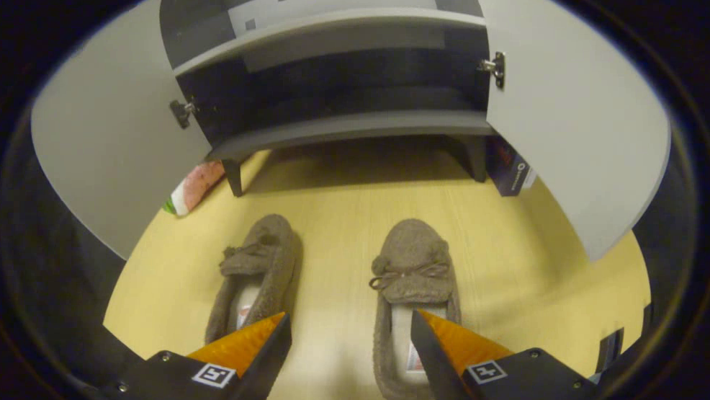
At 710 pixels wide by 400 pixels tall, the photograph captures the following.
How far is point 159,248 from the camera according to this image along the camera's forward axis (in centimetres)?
37.1

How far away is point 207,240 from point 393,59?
0.601 meters

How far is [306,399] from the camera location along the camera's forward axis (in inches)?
6.21

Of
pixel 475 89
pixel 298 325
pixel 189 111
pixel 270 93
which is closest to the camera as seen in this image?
pixel 298 325

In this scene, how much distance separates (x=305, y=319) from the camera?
238 mm

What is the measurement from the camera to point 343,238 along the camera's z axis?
0.325m

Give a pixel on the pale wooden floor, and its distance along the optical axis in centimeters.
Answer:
[535,261], 23.9 centimeters

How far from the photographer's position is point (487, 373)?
5.3 cm

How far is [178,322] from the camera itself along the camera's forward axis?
0.781 ft

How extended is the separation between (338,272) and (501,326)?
0.217 metres

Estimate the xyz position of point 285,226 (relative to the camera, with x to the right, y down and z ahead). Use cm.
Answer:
(-9.2, 3.9, 29.7)

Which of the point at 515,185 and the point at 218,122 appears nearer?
the point at 515,185

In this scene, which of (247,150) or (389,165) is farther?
(389,165)

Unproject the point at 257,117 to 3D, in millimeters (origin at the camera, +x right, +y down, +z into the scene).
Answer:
(-216, -217, 466)

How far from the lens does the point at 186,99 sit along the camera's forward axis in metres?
0.285

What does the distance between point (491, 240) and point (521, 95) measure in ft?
0.714

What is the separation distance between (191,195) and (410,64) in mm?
594

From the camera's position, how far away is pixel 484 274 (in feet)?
0.800
